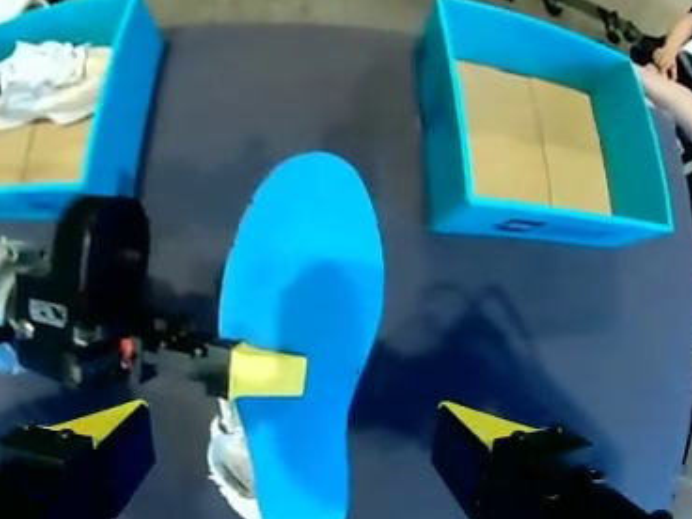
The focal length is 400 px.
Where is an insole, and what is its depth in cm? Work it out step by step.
Pixel: (303, 277)
Edges: (221, 333), (365, 359)
Size in pixels = √((365 - 221)² + (359 - 333)²) = 146 px
Physical size ≈ 8.0 cm
Depth = focal length · physical size / size in pixels = 400 · 8.0 / 146 = 21.9 cm
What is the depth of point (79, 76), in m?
0.458
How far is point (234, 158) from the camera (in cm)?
52.6
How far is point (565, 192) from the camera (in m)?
0.517
